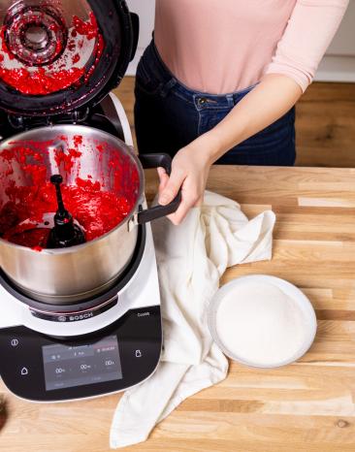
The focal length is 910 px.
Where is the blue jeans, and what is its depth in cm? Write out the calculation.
Pixel: (197, 117)
Opposite edges: (135, 92), (294, 154)
Size in pixels = √((294 - 135)² + (154 - 92)²) = 171 px
Real size ≈ 38.2 cm
Depth = focal length · real size / size in pixels = 910 · 38.2 / 171 = 203.3 cm
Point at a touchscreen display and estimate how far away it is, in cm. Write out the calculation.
Pixel: (81, 364)
Opposite edges: (45, 370), (119, 358)
Size in pixels = √((119 - 45)² + (370 - 358)²) = 75 px
Real size ≈ 12.4 cm
Depth = focal length · real size / size in pixels = 910 · 12.4 / 75 = 150.5 cm
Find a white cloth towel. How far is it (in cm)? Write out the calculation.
Pixel: (187, 308)
Opposite edges: (137, 442), (230, 200)
Size in pixels = √((230 - 137)² + (442 - 200)²) = 259 px
Real size ≈ 46.2 cm
Depth = focal length · real size / size in pixels = 910 · 46.2 / 259 = 162.3 cm
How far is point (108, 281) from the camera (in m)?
1.501
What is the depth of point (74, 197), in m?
1.636
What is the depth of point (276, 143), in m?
2.053
